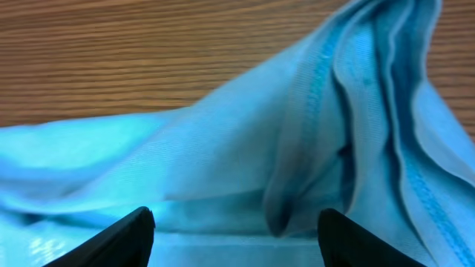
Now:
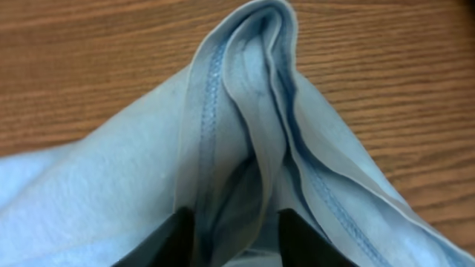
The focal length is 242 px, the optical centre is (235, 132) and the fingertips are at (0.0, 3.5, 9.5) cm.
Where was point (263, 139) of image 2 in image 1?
[364, 127]
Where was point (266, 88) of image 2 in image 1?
[373, 75]
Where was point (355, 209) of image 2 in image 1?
[458, 215]
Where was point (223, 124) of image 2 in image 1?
[326, 107]
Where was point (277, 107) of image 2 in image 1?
[386, 97]
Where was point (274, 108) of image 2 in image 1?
[381, 98]
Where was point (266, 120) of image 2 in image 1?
[370, 109]
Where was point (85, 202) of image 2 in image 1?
[192, 164]
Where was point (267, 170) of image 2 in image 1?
[364, 159]
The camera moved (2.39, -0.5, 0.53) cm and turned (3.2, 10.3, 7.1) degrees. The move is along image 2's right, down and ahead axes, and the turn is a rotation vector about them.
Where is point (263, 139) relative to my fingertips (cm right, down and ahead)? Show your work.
In image 1: (364, 127)
Lens distortion: small
Corrected for the turn = (364, 127) rotated by (-3.2, -10.3, -7.1) degrees = (312, 128)
Shift in x = 312 - 263 = 49 px
Pixels from centre = 312 - 235 = 77 px
Depth = (focal length * move right - pixels from centre * move ahead) / shift = (242 * 2.39 - 77 * 0.53) / 49 = (578.38 - 40.81) / 49 = 537.57 / 49 = 11.0 cm
Right of the camera = (x - centre x) * depth / focal length = (263 - 235) * 11.0 / 242 = 1.3 cm
Down from the camera = (y - centre y) * depth / focal length = (139 - 132) * 11.0 / 242 = 0.3 cm
From the fingertips = (right, down, depth) - fingertips = (1.3, 0.3, 11.0) - (0.0, 3.5, 9.5) = (1.3, -3.2, 1.5) cm
Between the fingers? no
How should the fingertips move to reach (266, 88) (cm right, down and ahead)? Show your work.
In image 1: (373, 75)
Lens distortion: small
Corrected for the turn = (373, 75) rotated by (-3.2, -10.3, -7.1) degrees = (313, 80)
Shift in x = 313 - 266 = 47 px
Pixels from centre = 313 - 235 = 78 px
Depth = (focal length * move right - pixels from centre * move ahead) / shift = (242 * 2.39 - 78 * 0.53) / 47 = (578.38 - 41.34) / 47 = 537.04 / 47 = 11.4 cm
Right of the camera = (x - centre x) * depth / focal length = (266 - 235) * 11.4 / 242 = 1.5 cm
Down from the camera = (y - centre y) * depth / focal length = (88 - 132) * 11.4 / 242 = -2.1 cm
From the fingertips = (right, down, depth) - fingertips = (1.5, -2.1, 11.4) - (0.0, 3.5, 9.5) = (1.5, -5.6, 1.9) cm
Between the fingers? no
